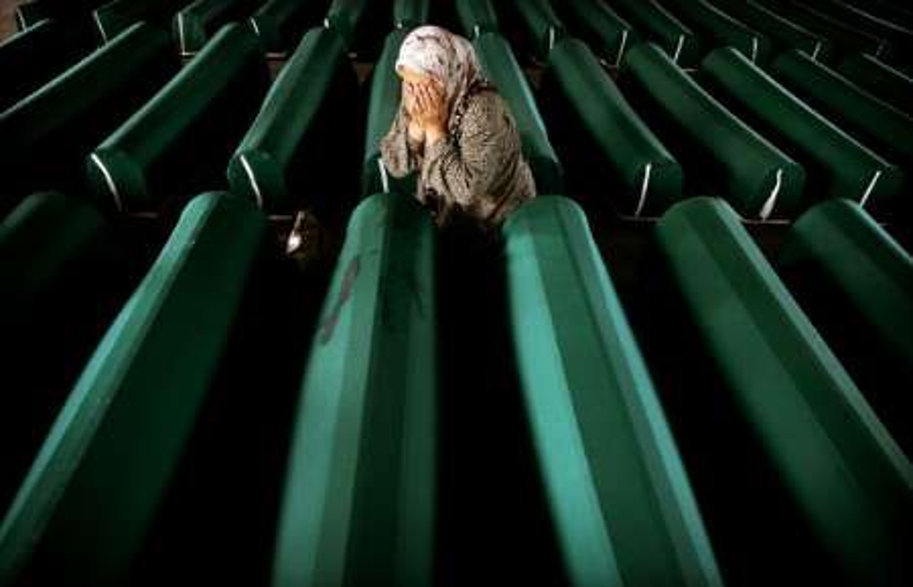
more remote of the spot at pixel (132, 370) and the patterned headscarf at (441, 59) - The patterned headscarf at (441, 59).
depth at the spot at pixel (634, 470) - 1.3 metres.
Distance (the spot at pixel (132, 370), the patterned headscarf at (441, 59)) - 1.2 metres.
the spot at pixel (638, 494) depth value - 1.3 metres.
d(the spot at pixel (80, 315), the spot at pixel (634, 470)) - 1.7 metres.
